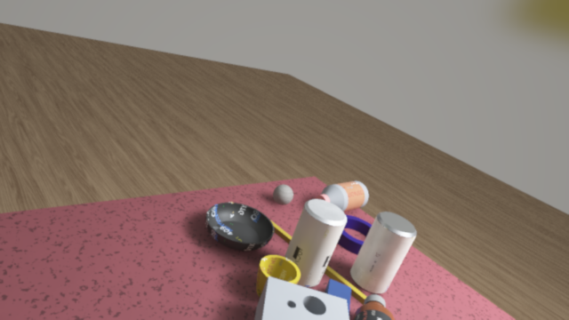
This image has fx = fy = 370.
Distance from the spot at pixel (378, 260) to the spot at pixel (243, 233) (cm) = 22.7
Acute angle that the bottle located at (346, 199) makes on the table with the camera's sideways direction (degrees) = 43
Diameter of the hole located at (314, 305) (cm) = 3.1
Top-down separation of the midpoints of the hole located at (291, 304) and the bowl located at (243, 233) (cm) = 20.0
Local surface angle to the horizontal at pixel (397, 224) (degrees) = 0
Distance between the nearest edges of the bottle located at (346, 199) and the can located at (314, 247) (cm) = 16.8
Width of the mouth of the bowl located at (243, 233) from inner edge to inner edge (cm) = 11.1
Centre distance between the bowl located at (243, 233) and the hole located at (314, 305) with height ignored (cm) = 20.7
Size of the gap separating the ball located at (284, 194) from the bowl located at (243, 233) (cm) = 9.6
